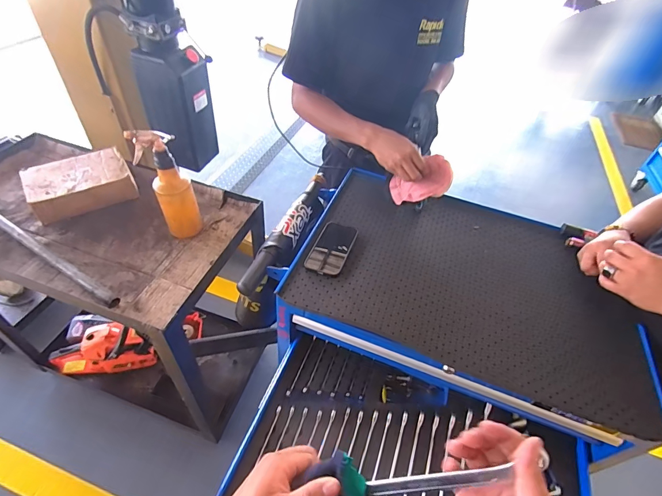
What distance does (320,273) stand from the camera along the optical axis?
708 mm

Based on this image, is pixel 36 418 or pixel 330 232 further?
pixel 36 418

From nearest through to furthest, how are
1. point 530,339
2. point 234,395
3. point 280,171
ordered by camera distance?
point 530,339 < point 234,395 < point 280,171

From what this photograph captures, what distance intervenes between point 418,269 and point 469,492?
43.8 cm

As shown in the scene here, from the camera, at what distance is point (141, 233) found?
966 millimetres

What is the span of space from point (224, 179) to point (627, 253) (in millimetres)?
2231

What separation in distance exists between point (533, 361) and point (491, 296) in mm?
140

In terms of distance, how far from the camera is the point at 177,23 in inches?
44.51

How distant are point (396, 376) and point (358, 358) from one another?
0.09m

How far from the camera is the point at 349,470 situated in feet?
1.20

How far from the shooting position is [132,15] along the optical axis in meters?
1.08

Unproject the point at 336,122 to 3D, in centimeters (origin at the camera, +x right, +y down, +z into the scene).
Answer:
(1.4, -31.4, 90.2)

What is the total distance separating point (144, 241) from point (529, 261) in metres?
0.95

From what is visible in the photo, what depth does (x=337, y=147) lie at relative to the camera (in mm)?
1076

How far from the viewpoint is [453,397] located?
0.73 meters

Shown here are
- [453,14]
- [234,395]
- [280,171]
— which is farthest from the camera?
[280,171]

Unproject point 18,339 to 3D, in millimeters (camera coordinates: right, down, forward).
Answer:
(-1215, 354, 1397)

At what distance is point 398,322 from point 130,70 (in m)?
1.23

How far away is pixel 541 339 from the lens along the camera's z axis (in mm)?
659

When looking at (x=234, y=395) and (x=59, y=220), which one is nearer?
(x=59, y=220)

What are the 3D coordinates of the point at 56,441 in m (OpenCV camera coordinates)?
(-1.034, 0.726, 1.353)

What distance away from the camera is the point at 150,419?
1.45m

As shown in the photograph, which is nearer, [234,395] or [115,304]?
[115,304]
